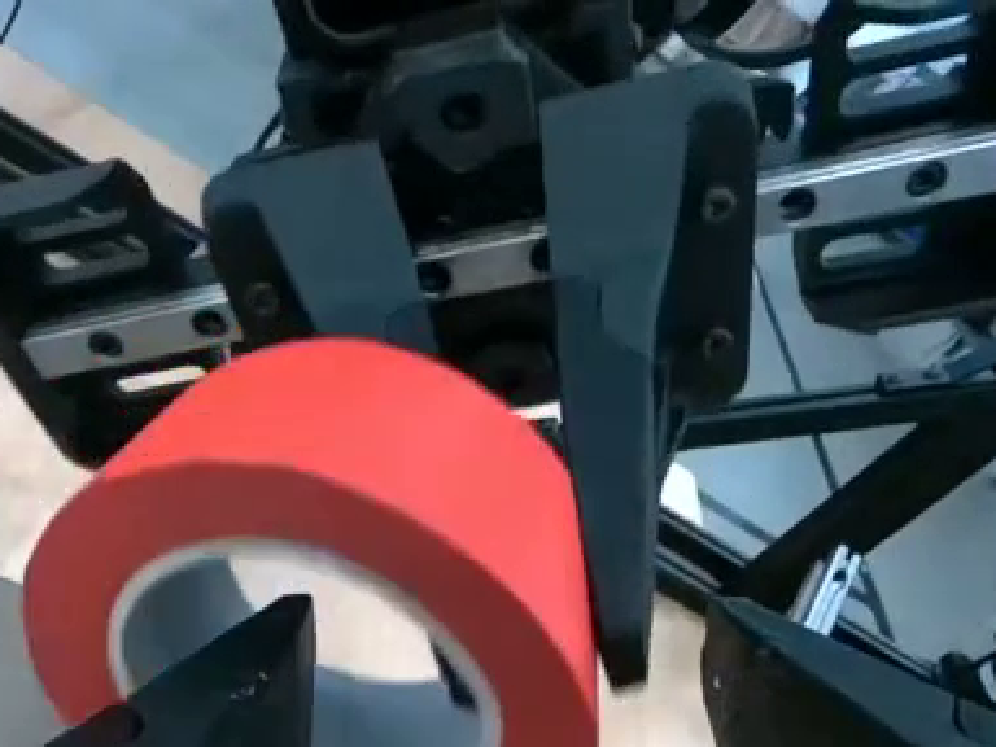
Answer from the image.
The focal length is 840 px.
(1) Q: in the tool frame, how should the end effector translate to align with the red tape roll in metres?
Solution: Left by 0.02 m and up by 0.03 m
